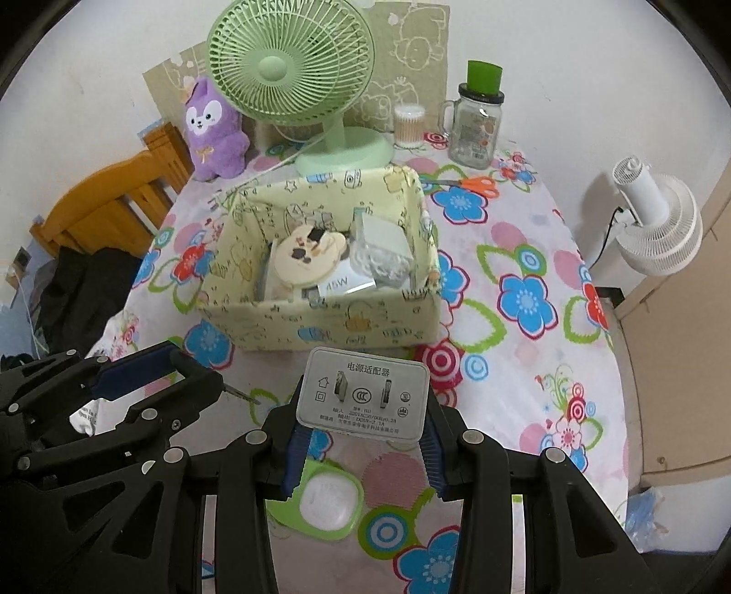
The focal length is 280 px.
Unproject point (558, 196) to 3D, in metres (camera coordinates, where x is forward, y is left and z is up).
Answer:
(0.590, -0.539, 0.321)

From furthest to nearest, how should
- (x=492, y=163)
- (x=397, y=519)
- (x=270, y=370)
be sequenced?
(x=492, y=163)
(x=270, y=370)
(x=397, y=519)

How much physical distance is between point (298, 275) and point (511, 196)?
35.0 cm

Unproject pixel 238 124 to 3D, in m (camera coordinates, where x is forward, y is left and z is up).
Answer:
(0.406, 0.237, 0.355)

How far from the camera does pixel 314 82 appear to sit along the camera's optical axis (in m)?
0.24

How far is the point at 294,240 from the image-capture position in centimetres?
30.6

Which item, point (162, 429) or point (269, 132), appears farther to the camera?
point (269, 132)

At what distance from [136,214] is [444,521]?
40.04 inches

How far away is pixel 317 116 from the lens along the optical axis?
1.014 feet

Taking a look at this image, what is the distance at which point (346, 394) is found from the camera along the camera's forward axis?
0.09 m

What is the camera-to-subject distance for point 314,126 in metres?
0.48

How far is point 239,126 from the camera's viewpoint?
0.41m

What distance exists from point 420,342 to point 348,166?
31.5 cm

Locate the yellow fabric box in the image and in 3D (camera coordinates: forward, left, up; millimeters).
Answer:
(337, 324), at (221, 20, -9)

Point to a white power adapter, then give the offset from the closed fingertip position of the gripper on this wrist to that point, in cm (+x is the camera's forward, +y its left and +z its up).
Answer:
[363, 395], offset (-4.5, 0.1, 1.1)

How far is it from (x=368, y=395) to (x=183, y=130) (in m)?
0.70

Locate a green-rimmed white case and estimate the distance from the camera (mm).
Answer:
[325,500], 196 mm

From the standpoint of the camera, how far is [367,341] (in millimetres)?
256

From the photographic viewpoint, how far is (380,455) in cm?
23.6

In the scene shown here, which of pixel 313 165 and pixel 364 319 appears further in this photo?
pixel 313 165
